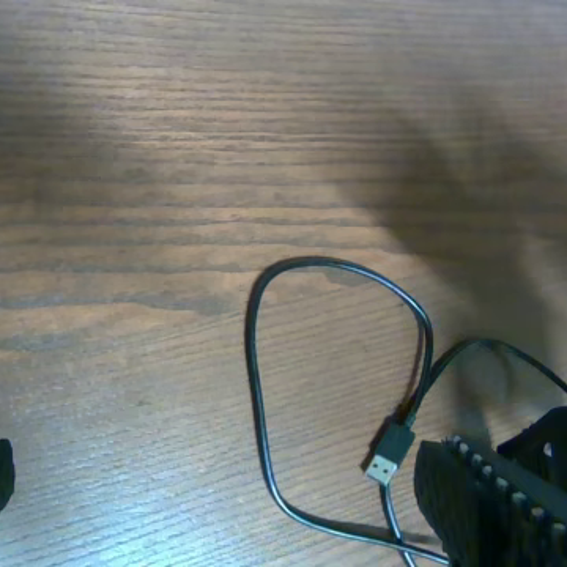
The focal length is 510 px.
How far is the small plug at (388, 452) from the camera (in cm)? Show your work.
Physical size ≈ 3.4 cm
Edges: (375, 479), (403, 424)
Size in the image = √((403 - 375)² + (479 - 424)²) = 62 px
Depth = focal length · physical size / size in the image = 510 · 3.4 / 62 = 28.0 cm
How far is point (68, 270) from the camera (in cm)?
24.0
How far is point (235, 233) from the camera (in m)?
0.274
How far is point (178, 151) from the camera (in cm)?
27.0
